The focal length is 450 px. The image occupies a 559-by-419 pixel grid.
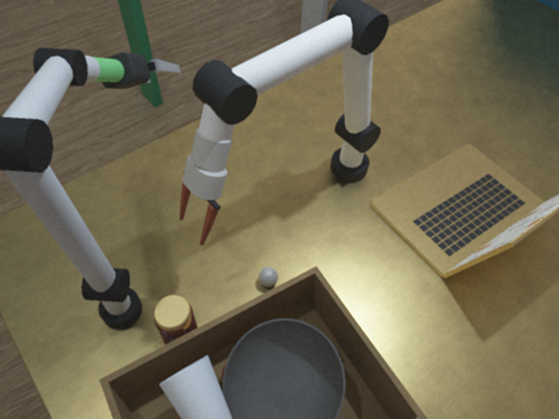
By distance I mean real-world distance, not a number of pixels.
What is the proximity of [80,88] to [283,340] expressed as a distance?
2.235 m

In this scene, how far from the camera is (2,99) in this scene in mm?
2415

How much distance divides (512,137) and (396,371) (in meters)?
0.749

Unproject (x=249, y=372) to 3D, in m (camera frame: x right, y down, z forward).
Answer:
(-0.051, 0.275, 0.757)

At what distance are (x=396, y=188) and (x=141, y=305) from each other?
63.0cm

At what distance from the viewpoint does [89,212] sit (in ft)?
3.334

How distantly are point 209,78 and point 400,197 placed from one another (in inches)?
22.48

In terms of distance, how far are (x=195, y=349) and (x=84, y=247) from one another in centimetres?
26.3

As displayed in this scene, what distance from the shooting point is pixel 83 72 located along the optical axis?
2.488 ft

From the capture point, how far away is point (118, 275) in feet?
2.509

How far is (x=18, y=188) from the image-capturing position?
51.6 centimetres

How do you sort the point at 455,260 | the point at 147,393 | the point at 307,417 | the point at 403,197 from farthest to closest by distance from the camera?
1. the point at 403,197
2. the point at 455,260
3. the point at 147,393
4. the point at 307,417

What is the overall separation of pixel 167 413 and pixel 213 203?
1.208 ft

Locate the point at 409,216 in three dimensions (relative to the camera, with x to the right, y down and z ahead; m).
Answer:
(0.296, 0.017, 1.025)

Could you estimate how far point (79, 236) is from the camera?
0.624 meters

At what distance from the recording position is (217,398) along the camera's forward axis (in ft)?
2.183

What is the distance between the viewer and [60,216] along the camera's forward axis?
0.574 m

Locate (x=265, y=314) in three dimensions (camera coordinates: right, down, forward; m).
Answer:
(-0.027, 0.194, 0.828)

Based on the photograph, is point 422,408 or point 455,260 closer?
point 422,408

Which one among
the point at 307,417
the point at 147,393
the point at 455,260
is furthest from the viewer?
the point at 455,260

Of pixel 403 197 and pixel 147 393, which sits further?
pixel 403 197

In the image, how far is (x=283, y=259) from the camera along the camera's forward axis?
0.960 meters

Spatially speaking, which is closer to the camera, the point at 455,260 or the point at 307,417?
the point at 307,417
